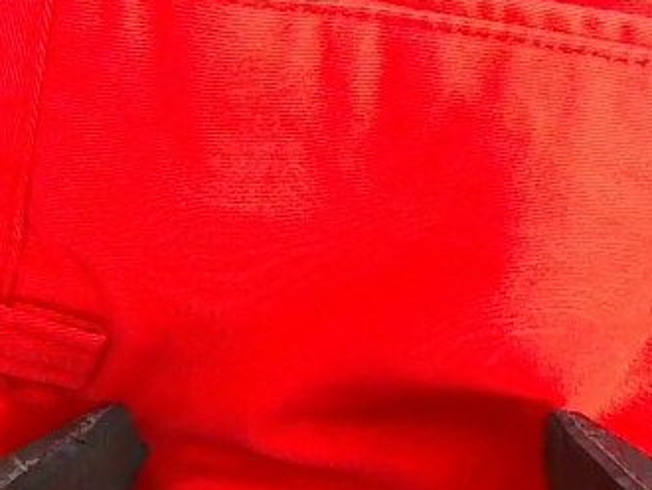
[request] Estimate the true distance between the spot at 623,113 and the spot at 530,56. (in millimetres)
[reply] 20
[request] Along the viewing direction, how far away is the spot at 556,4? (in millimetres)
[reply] 138
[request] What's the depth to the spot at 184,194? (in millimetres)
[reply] 134
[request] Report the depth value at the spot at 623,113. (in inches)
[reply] 5.5
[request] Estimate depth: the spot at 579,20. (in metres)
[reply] 0.139
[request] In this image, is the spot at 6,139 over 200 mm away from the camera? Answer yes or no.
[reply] no
